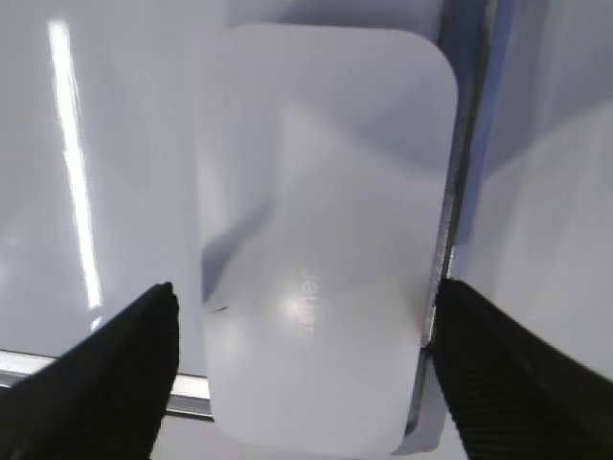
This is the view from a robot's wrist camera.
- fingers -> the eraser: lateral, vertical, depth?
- You'd move 0.006 metres right, 0.018 metres up and 0.005 metres forward.
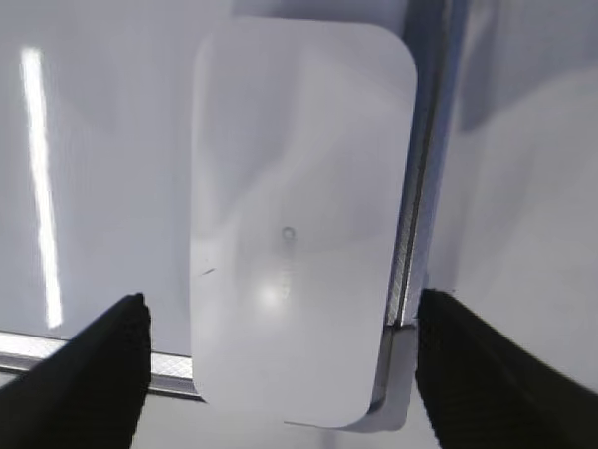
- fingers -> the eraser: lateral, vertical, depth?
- You'd move 0.006 metres right, 0.015 metres up and 0.028 metres forward.
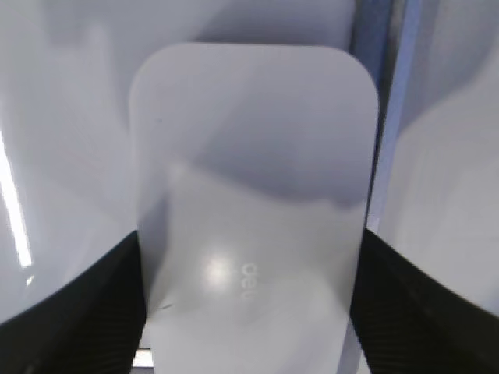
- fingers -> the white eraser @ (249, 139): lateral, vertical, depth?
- You'd move 0.001 metres right, 0.041 metres up and 0.010 metres back.
